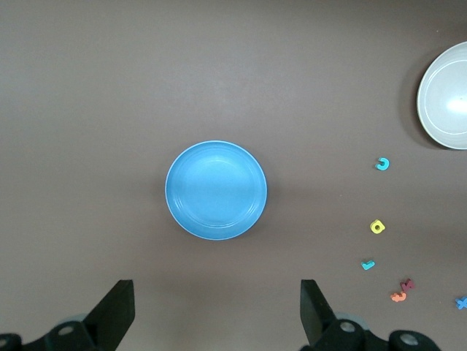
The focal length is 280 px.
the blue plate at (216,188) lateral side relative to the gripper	Left.
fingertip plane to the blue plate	41 centimeters.
